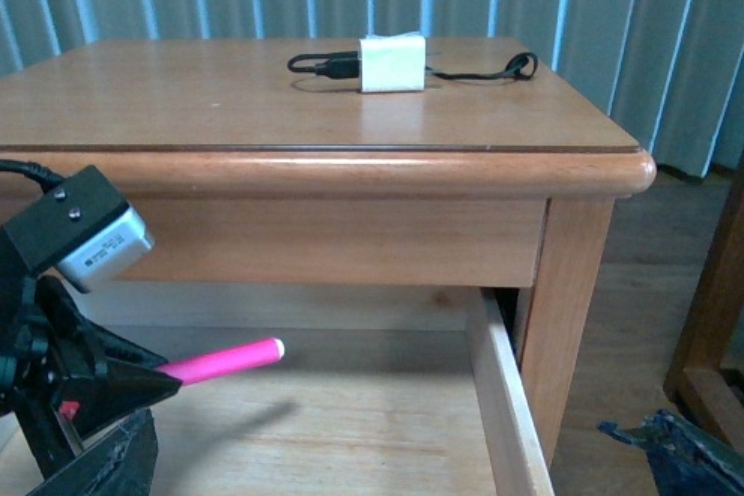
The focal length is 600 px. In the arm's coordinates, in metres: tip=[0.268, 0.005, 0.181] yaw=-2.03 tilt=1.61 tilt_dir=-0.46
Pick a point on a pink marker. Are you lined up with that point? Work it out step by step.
Pink marker: pixel (227, 359)
Spot straight below the gripper: below the picture
Gap right in the picture ≈ -0.080 m
Gap up in the picture ≈ 0.211 m
Picture right, in the arm's axes = (cos(yaw), sin(yaw)) = (cos(-2.03), sin(-2.03)) = (-0.443, -0.896)
Picture up, in the arm's axes = (-sin(yaw), cos(yaw)) = (0.896, -0.443)
Move = gap right × picture right + gap up × picture up = -0.080 × (-0.443, -0.896) + 0.211 × (0.896, -0.443) = (0.224, -0.022) m
Target = tip + move = (0.268, 0.005) + (0.224, -0.022) = (0.492, -0.017) m
Length of the move = √(0.224² + (-0.022)²) = 0.225 m
Lined up (within 0.02 m)? 0.225 ≥ 0.02, so no
